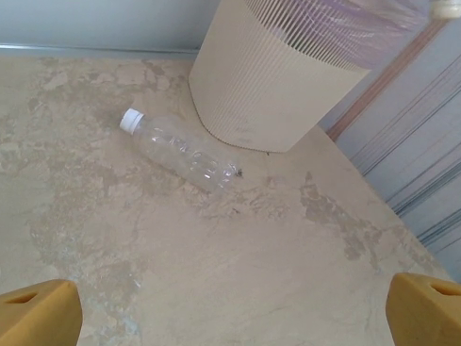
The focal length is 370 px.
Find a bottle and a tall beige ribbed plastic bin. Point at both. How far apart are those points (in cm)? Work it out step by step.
Bottle: at (162, 137), depth: about 49.1 cm
Tall beige ribbed plastic bin: at (304, 24), depth: about 45.4 cm
Offset across the image: about 22.9 cm
Depth offset = 49.1 - 45.4 = 3.7 cm
Distance = sqrt(offset across the image^2 + depth offset^2) = sqrt(22.9^2 + 3.7^2) = 23.2 cm
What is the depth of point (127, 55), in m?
0.660
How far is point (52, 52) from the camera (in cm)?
55.7
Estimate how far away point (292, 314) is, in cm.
44.9
